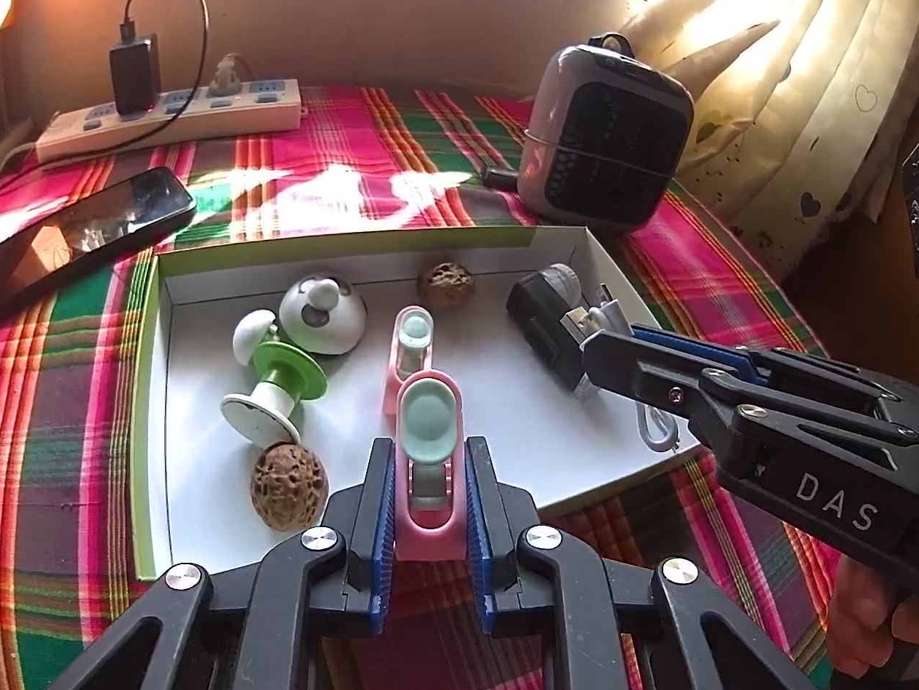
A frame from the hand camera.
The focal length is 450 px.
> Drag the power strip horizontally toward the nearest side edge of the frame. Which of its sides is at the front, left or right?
Left.
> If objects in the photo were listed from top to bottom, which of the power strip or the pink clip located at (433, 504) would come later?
The pink clip.
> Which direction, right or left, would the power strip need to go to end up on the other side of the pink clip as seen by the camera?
Right.
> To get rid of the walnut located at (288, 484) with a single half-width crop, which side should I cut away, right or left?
Left.
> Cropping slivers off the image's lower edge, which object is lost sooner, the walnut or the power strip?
The walnut.
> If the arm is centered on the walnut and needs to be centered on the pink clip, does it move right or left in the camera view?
Right.
